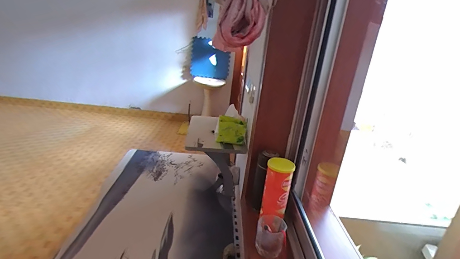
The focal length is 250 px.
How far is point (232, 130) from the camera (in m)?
0.99
